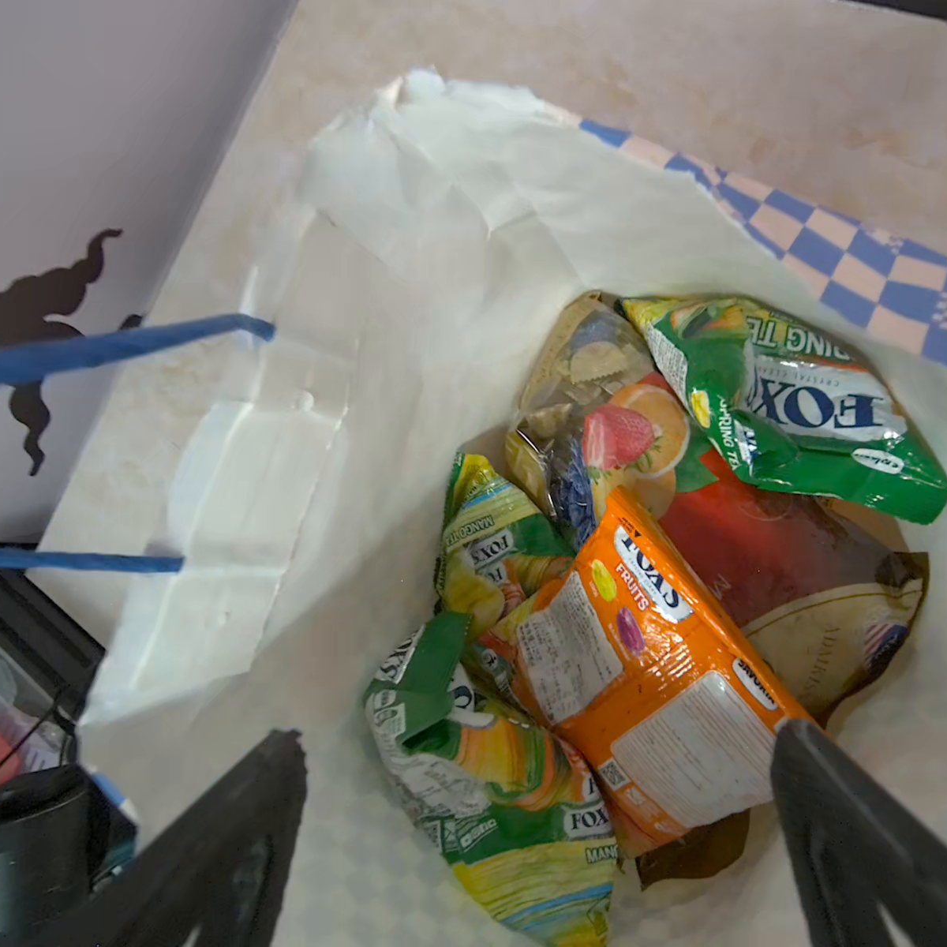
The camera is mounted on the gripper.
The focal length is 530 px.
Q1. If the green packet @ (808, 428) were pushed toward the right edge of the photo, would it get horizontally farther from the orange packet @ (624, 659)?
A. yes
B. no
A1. A

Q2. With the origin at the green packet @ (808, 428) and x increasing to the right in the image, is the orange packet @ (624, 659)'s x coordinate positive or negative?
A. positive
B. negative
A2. B

